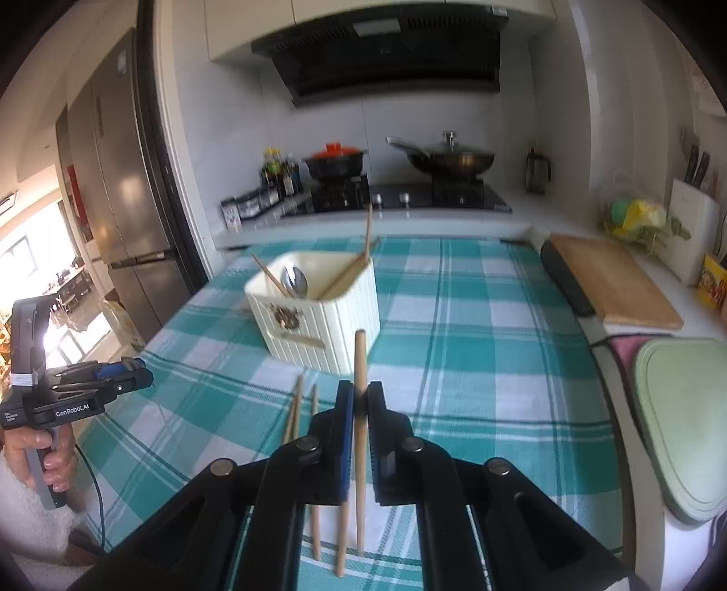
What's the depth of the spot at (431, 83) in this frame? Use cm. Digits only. 79.2
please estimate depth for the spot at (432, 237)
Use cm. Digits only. 71.6
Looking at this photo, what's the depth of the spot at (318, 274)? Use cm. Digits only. 44.5
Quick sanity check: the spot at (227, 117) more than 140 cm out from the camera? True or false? False
